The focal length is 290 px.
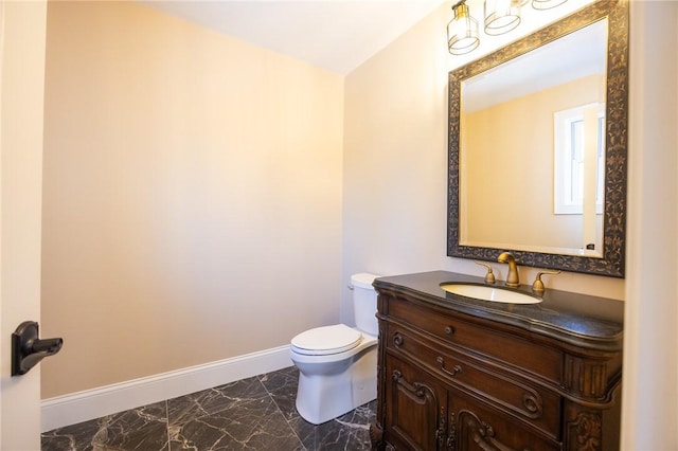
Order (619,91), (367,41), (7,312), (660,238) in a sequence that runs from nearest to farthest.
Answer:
(660,238) < (7,312) < (619,91) < (367,41)

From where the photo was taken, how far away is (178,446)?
155 centimetres

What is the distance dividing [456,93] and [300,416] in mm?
2161

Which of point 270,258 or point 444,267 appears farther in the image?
point 270,258

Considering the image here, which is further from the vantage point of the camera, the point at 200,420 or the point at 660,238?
the point at 200,420

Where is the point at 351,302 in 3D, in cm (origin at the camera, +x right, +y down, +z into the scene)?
(11, 69, 260)

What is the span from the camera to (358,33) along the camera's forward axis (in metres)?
2.09

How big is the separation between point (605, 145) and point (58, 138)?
8.82ft

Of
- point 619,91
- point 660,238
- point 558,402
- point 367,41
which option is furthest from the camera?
point 367,41

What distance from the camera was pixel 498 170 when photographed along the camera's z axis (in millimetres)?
1551

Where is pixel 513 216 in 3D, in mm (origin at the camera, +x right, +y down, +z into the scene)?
(891, -46, 1482)

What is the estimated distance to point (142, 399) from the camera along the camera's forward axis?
189cm

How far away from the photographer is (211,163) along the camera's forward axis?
212 cm

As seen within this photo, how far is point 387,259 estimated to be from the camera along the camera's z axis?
2.21m

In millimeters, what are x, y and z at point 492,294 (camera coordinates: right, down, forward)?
(738, 334, 1397)

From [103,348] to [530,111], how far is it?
9.05 ft

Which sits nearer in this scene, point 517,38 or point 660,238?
point 660,238

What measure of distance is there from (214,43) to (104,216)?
1.41 m

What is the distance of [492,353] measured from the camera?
1.01m

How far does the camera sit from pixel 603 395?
0.78 metres

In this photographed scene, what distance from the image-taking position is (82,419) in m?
1.72

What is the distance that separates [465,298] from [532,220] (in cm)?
58

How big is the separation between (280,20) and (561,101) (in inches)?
69.9
